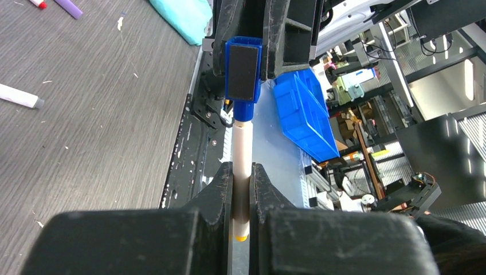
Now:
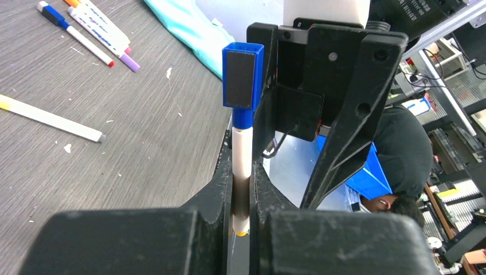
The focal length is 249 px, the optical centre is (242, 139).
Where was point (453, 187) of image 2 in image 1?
[384, 148]
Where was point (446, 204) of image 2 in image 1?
[377, 163]
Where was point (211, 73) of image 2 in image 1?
[170, 26]
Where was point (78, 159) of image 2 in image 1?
[8, 130]
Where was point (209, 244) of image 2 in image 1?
on the gripper
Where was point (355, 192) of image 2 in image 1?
[308, 155]
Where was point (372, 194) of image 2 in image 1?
[322, 157]
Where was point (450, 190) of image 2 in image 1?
[382, 151]
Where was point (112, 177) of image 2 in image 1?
[57, 151]
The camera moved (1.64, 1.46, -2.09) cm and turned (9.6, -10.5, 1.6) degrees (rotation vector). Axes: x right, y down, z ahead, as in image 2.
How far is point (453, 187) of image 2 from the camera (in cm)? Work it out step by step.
Match in image 1: (384, 148)
Lens distortion: small
Corrected for the turn = (384, 148) rotated by (-9.6, 10.5, -1.6) degrees = (457, 189)
Shift in x = 457 - 453 = 4 px, too small to triangulate
Estimated depth ≈ 263.2 cm
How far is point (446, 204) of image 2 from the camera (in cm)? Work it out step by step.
Match in image 1: (377, 163)
Lens distortion: small
Corrected for the turn = (377, 163) rotated by (-9.6, 10.5, -1.6) degrees = (451, 207)
Shift in x = 451 - 446 = 5 px, too small to triangulate
Estimated depth ≈ 258.7 cm
